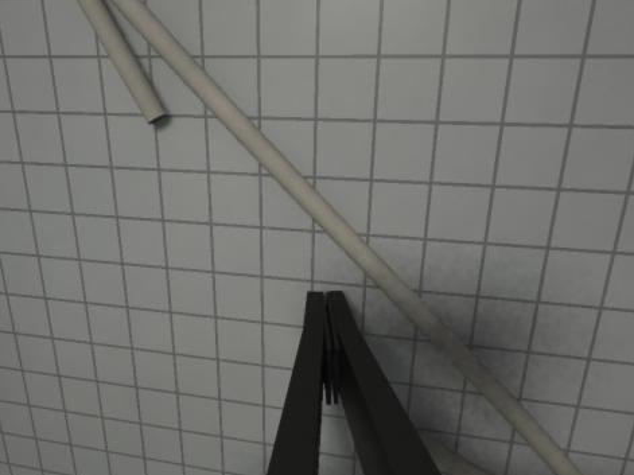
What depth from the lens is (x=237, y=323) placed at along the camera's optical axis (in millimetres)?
162

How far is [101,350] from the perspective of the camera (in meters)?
0.176

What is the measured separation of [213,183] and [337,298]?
0.054 metres

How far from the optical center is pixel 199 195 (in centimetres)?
15.0

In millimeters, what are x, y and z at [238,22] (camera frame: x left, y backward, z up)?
(23, -132, 62)

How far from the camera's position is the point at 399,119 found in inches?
5.21

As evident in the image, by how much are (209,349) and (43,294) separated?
0.069 meters

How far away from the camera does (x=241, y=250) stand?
0.153 metres

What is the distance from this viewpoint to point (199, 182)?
0.487 feet

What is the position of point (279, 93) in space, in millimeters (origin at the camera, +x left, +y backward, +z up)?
(11, -136, 43)

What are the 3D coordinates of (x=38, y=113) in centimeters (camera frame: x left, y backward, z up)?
(9.4, -15.1, 4.2)

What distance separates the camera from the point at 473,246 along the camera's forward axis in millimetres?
140

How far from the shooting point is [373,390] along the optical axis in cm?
10.4

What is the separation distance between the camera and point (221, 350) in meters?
0.167
